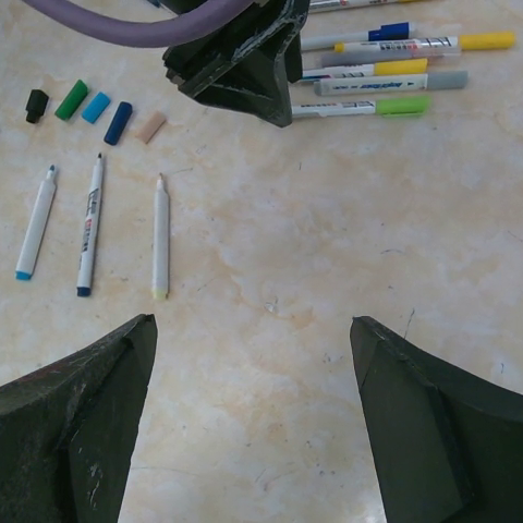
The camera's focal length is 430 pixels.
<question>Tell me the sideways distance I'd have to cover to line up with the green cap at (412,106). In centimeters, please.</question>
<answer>right: 12 cm</answer>
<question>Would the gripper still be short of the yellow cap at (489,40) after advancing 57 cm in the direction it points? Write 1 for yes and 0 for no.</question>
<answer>0</answer>
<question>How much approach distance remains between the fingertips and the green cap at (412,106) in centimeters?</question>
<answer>~23 cm</answer>
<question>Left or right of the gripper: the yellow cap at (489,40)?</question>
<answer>right</answer>
